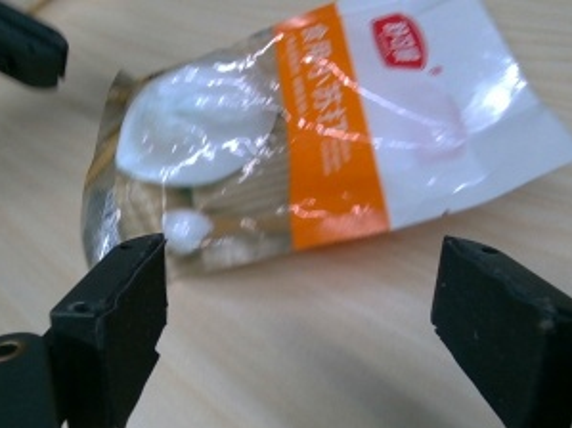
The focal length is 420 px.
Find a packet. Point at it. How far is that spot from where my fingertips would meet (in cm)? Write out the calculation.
Where the fingertips would meet: pixel (292, 253), depth ≈ 11.2 cm
Packet: pixel (345, 128), depth ≈ 18.3 cm
Forward = object depth - fingertip depth = 18.3 - 11.2 = 7.1 cm
Right of the fingertips ≈ 2.9 cm
Down from the fingertips ≈ -5.1 cm
Total distance = √(forward² + right² + down²) = √(7.1² + 2.9² + (-5.1)²) = 9.2 cm
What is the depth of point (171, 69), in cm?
23.8
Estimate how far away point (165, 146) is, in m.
0.20
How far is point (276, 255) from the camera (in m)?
0.16
